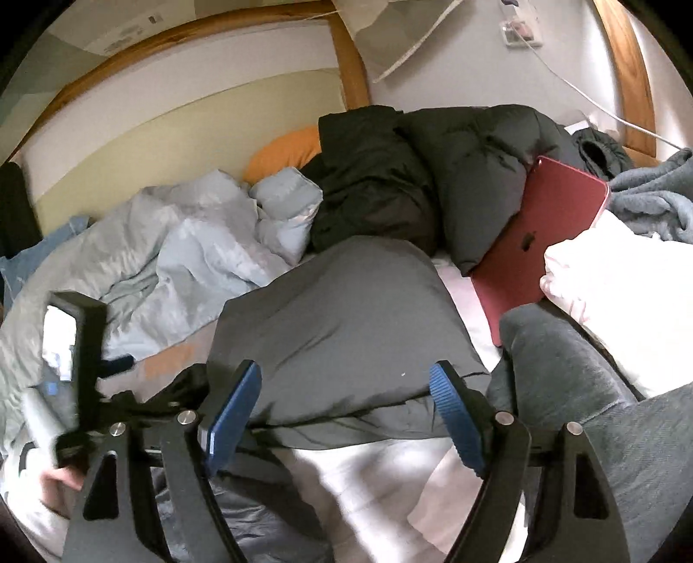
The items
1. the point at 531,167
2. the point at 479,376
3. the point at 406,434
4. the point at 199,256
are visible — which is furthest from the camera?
the point at 199,256

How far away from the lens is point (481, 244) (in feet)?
1.23

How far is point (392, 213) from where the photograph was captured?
404 millimetres

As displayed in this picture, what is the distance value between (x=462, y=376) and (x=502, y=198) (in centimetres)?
27.8

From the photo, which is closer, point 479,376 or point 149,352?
point 479,376

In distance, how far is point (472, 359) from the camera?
17.2 cm

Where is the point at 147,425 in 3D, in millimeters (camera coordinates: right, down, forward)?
(-151, 102, 140)

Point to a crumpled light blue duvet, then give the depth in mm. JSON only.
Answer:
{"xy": [195, 251], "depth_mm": 499}

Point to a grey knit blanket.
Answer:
(650, 195)

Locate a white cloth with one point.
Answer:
[615,277]

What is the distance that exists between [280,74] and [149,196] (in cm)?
66.9

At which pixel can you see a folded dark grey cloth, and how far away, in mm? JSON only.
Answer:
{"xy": [347, 321], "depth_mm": 230}

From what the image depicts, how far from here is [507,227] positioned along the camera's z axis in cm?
33.6

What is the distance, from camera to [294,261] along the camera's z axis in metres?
0.55

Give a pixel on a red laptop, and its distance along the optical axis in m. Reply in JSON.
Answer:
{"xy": [546, 234], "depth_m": 0.254}

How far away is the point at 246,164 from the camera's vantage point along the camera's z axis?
2.844ft

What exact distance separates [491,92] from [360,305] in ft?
2.22

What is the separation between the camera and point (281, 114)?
839 mm

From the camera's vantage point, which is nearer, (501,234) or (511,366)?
(511,366)

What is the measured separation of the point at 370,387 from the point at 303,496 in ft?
0.42

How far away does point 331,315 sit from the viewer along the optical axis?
0.789ft

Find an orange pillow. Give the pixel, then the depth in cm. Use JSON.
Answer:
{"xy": [282, 152], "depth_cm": 75.7}

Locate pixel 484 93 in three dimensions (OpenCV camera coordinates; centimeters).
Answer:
(36.4, -52.3, 48.3)
